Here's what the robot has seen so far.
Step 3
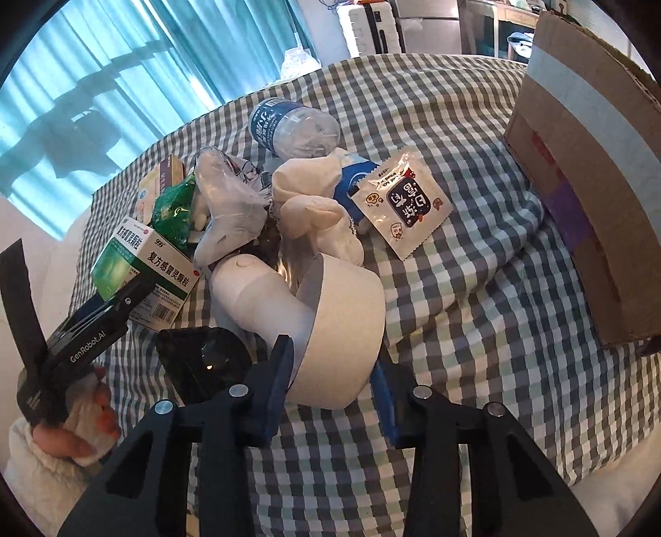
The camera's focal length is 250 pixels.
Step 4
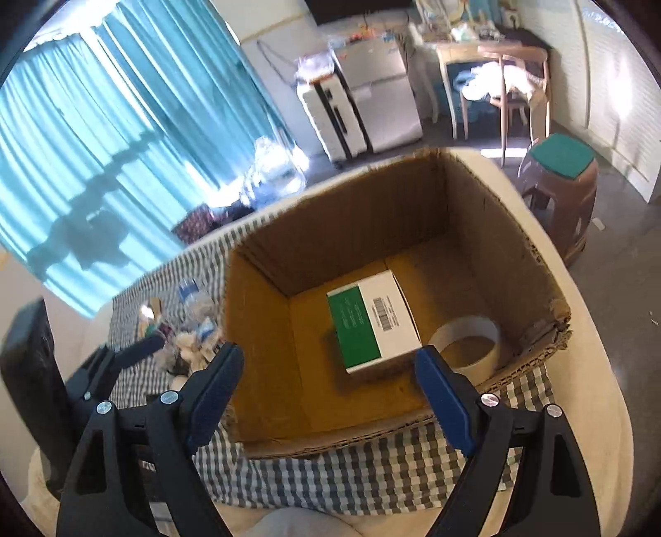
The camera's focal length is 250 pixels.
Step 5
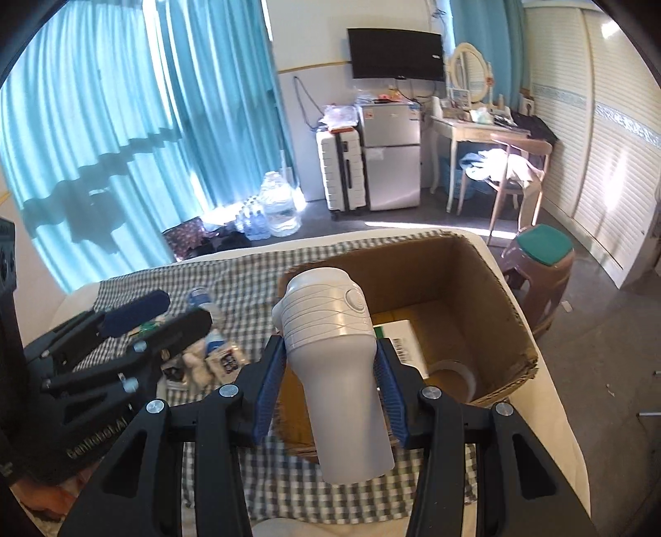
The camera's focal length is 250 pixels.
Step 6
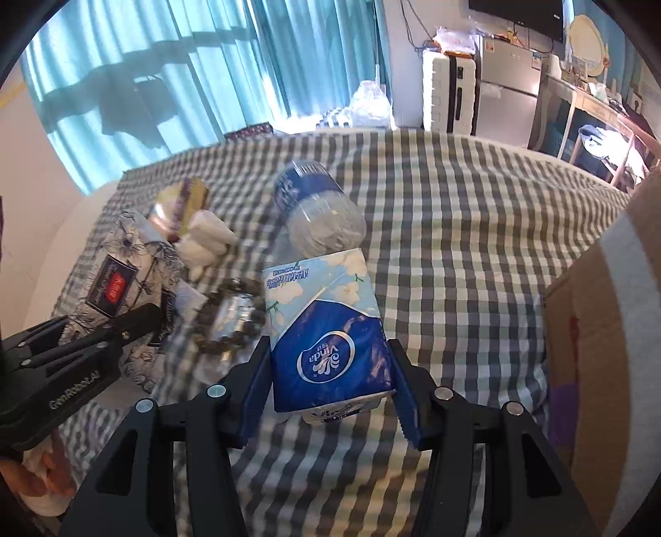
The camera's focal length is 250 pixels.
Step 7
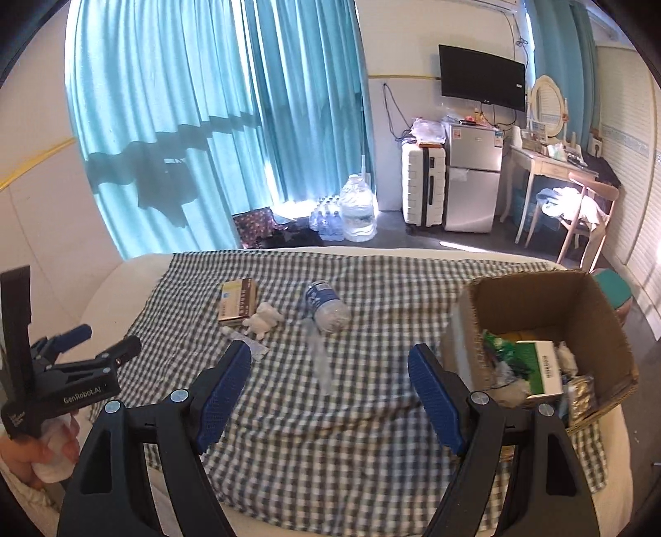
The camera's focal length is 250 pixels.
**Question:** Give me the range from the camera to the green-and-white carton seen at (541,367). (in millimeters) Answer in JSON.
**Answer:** {"answer_mm": 246}

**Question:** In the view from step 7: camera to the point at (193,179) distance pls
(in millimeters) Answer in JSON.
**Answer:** {"answer_mm": 1206}

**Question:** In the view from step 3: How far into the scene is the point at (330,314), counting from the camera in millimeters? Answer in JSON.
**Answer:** {"answer_mm": 100}

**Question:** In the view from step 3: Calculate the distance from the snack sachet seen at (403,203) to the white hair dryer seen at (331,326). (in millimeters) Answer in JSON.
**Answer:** {"answer_mm": 114}

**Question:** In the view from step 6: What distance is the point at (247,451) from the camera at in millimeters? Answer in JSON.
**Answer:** {"answer_mm": 150}

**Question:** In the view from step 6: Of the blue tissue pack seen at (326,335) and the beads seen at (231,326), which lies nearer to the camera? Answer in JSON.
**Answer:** {"answer": "blue tissue pack"}

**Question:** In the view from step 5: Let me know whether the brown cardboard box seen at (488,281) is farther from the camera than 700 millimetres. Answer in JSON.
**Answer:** {"answer": false}

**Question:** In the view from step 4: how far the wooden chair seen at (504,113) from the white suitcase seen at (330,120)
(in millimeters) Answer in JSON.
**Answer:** {"answer_mm": 1038}

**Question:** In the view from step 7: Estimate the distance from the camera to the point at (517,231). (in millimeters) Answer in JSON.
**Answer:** {"answer_mm": 1636}

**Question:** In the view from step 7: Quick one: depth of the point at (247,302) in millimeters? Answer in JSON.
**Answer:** {"answer_mm": 509}

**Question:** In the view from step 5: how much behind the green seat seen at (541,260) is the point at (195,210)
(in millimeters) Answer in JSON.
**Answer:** {"answer_mm": 1343}

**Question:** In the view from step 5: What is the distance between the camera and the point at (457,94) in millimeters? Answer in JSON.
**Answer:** {"answer_mm": 1398}

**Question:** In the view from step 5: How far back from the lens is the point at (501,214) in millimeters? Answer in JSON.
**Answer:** {"answer_mm": 1625}

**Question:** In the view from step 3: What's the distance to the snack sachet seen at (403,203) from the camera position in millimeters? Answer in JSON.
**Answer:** {"answer_mm": 171}

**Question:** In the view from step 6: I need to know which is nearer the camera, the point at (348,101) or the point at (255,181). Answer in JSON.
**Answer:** {"answer": "point at (255,181)"}

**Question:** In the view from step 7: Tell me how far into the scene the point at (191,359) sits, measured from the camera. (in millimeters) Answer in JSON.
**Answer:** {"answer_mm": 443}

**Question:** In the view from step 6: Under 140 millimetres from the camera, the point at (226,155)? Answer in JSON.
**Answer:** {"answer": false}

